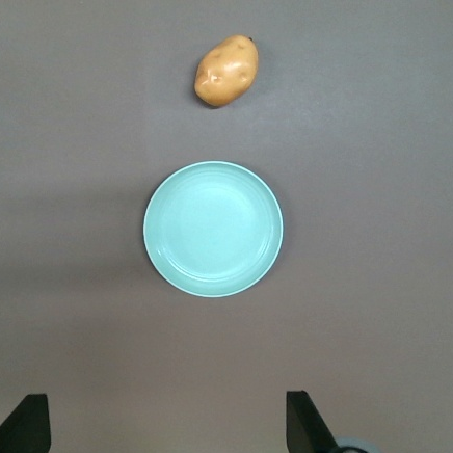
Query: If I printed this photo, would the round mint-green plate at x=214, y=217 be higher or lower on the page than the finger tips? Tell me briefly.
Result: In the photo, the round mint-green plate at x=214, y=217 appears higher than the finger tips.
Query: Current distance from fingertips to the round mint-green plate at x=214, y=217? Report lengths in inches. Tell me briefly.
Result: 17.4 inches from the fingertips.
